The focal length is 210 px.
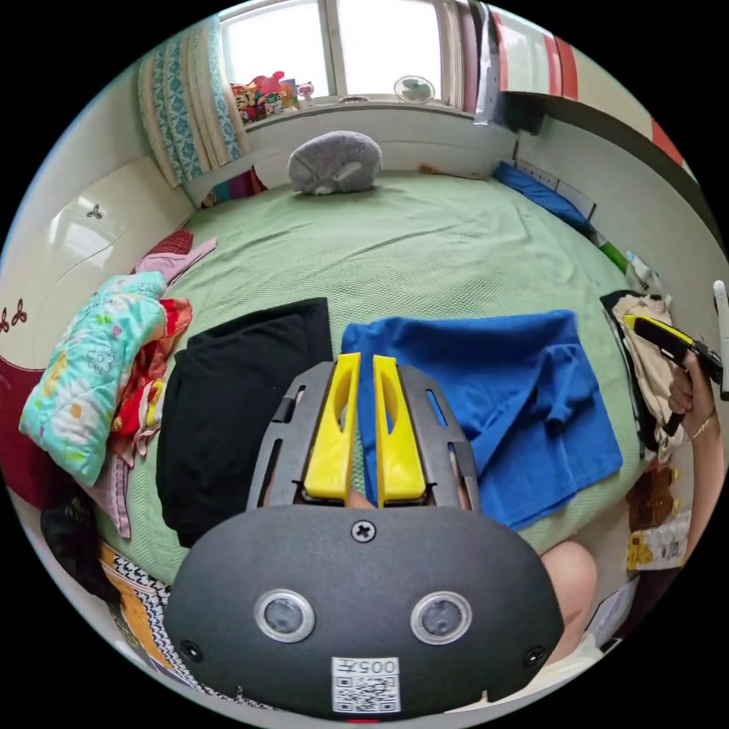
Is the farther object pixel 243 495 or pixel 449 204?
pixel 449 204

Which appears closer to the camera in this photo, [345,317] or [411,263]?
[345,317]

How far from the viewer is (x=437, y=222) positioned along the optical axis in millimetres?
652

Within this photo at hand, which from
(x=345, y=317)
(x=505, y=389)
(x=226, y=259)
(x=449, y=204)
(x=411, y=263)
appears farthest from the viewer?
(x=449, y=204)

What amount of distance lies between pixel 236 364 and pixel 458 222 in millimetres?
850

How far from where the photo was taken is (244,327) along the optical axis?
0.38 m

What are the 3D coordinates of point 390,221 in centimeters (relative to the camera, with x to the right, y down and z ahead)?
(7.9, -53.3, 66.1)

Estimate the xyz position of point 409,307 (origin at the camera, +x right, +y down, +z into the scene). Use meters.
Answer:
(0.086, -0.130, 0.433)

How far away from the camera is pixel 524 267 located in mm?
493

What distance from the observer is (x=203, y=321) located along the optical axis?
1.567 feet

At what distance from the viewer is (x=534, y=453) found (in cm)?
27.6

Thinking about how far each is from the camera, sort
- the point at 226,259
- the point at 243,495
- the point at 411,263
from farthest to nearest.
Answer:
1. the point at 226,259
2. the point at 411,263
3. the point at 243,495

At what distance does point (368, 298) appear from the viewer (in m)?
0.45

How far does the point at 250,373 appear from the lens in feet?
1.07

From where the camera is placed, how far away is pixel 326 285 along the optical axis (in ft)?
1.57

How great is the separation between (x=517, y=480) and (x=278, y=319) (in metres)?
0.50

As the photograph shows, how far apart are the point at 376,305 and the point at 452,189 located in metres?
1.07

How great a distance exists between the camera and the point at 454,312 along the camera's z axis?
423 mm

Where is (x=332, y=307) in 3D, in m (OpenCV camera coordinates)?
(-0.077, -0.131, 0.441)

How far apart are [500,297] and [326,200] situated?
90.9cm

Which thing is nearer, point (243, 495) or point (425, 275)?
point (243, 495)

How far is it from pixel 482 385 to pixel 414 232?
53.6 cm

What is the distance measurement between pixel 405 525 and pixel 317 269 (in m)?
0.57
